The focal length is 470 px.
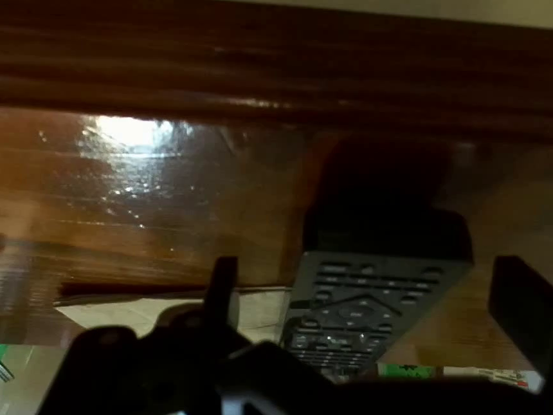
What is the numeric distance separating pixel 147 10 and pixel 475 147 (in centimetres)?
10.2

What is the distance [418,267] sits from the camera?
0.150 metres

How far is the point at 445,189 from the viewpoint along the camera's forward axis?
0.159 metres

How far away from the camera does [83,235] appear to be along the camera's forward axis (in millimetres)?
198

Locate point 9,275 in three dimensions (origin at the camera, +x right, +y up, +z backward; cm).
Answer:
(-13.4, -3.4, -23.7)

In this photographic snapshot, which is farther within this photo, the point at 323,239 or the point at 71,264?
the point at 71,264

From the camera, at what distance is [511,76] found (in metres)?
0.135

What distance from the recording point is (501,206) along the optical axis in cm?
16.6

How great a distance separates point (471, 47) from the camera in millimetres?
136

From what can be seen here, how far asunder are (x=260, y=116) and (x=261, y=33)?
0.075ft

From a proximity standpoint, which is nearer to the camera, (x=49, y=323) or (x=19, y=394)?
(x=49, y=323)

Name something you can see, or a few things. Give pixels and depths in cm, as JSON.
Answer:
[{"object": "remote", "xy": [357, 309], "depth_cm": 18.2}]

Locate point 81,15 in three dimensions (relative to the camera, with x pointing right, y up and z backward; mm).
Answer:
(-54, 53, -132)

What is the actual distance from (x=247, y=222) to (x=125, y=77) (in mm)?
73

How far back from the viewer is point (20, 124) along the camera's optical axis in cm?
13.9

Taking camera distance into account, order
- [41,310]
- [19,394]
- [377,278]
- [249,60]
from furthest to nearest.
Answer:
[19,394] > [41,310] > [377,278] > [249,60]

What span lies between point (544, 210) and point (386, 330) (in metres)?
0.077

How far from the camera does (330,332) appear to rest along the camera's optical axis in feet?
0.672
